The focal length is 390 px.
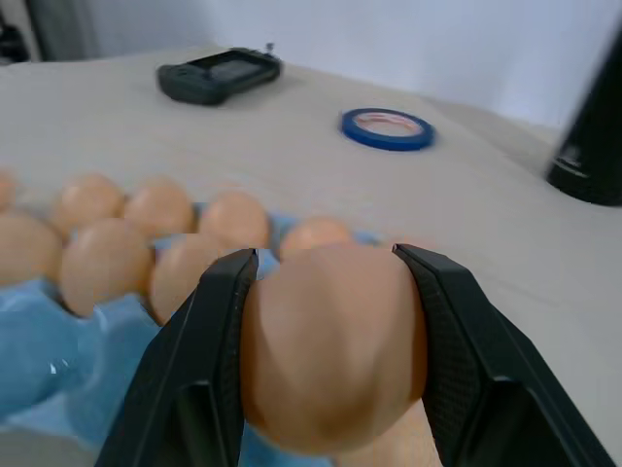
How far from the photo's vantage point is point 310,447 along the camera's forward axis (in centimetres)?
7.0

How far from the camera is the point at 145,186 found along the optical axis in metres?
0.213

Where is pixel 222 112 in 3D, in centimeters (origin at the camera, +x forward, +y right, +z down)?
(47.5, -10.3, -15.0)

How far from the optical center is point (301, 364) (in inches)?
2.73

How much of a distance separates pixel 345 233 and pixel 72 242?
131 mm

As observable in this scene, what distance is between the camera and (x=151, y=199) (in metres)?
0.206

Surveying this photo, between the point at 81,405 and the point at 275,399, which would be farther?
the point at 81,405

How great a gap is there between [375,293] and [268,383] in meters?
0.027

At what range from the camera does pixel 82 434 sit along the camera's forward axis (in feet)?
0.374

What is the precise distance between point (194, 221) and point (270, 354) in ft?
0.528

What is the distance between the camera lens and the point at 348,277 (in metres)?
0.079

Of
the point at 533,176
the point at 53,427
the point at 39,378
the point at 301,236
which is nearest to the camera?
the point at 53,427

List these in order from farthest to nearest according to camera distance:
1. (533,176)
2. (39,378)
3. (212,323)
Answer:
(533,176) → (39,378) → (212,323)

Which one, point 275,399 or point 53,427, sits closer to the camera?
point 275,399

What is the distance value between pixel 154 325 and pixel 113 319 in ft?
0.050

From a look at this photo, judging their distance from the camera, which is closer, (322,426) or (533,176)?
(322,426)

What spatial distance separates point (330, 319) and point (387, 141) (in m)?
0.370

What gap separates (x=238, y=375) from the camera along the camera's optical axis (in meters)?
0.071

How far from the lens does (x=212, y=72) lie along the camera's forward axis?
508 mm

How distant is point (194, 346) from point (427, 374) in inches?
1.81

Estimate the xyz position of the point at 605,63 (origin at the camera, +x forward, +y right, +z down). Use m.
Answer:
(0.317, 0.251, -0.142)

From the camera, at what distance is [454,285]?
72 mm

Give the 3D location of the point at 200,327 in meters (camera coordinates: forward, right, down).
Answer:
(0.064, -0.018, 0.016)
